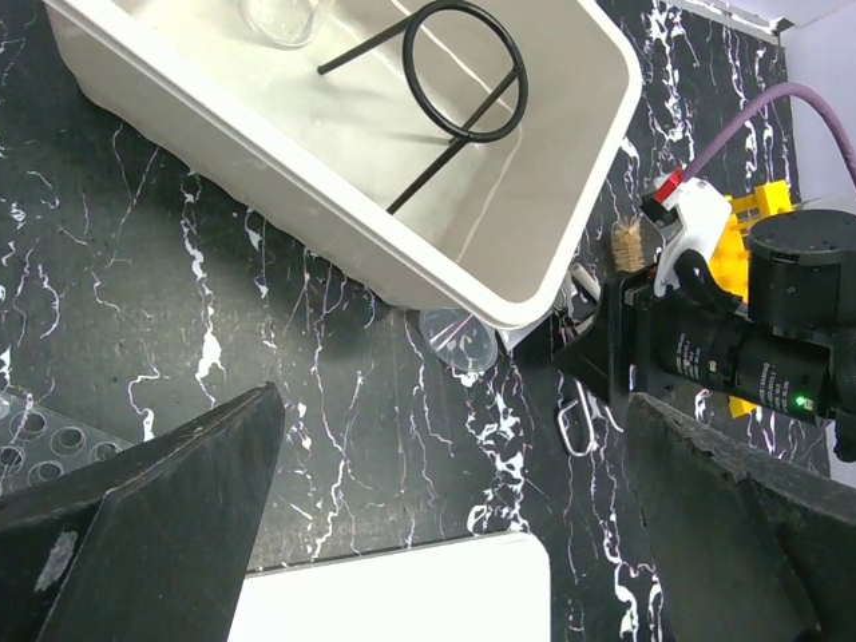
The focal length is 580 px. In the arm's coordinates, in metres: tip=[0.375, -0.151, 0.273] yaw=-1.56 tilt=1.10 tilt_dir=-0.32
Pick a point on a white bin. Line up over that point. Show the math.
White bin: at (434, 260)
Spot straight below the gripper: (235, 396)
Gap right in the image: about 0.058 m
Gap up in the image: about 0.065 m
Image right, in the arm's axes = (cos(yaw), sin(yaw)) = (cos(-1.56), sin(-1.56)) = (0.011, -1.000)
Image up, in the arm's axes = (-sin(yaw), cos(yaw)) = (1.000, 0.011)
Move = gap right * image right + gap up * image up = 0.058 * (0.011, -1.000) + 0.065 * (1.000, 0.011) = (0.066, -0.057) m
Target = tip + move = (0.375, -0.151) + (0.066, -0.057) = (0.441, -0.208) m
Length of the move = sqrt(0.066^2 + (-0.057)^2) = 0.087 m
Lined up before the move (within 0.02 m)? 0.087 >= 0.02, so no
